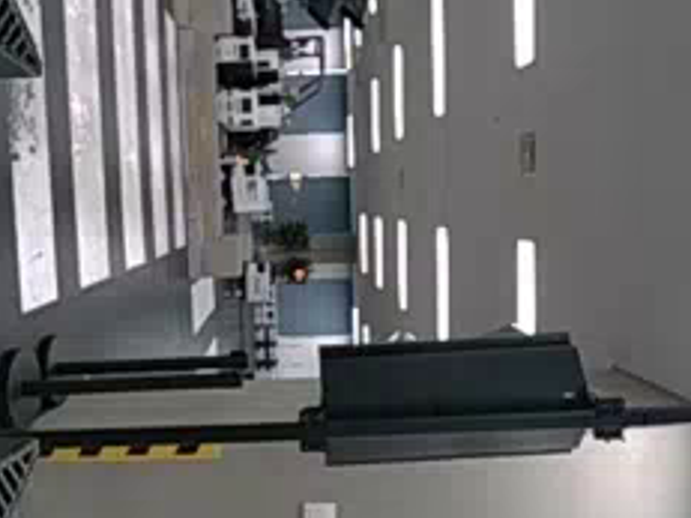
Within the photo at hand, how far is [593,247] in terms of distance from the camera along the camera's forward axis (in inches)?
142.75

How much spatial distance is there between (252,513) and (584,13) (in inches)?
120.86

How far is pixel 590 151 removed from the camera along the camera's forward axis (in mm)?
3620

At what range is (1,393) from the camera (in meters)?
2.301

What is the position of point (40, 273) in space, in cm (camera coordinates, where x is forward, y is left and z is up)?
(270.6, 133.8, -6.7)

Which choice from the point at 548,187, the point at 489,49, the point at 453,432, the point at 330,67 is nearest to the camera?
the point at 453,432

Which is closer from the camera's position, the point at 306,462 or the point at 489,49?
the point at 306,462

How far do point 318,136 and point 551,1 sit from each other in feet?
23.052

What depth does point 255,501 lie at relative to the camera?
2486mm

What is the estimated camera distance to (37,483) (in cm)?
240.8

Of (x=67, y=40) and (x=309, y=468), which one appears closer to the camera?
(x=309, y=468)

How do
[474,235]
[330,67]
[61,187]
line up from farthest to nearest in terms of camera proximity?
1. [330,67]
2. [474,235]
3. [61,187]

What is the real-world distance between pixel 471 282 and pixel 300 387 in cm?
318.8

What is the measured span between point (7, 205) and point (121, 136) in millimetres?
1846

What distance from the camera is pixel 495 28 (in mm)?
5120

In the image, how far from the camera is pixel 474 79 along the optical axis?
569.7 centimetres

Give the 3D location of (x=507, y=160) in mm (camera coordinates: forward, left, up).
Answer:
(4946, -1176, 731)

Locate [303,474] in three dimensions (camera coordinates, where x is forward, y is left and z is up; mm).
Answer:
(2495, 167, -834)

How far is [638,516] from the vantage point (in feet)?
8.579

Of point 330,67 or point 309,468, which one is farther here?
point 330,67

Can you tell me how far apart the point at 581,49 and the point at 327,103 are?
7.432 m

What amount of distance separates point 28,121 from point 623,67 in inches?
109.34

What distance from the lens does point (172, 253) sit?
581.3 cm
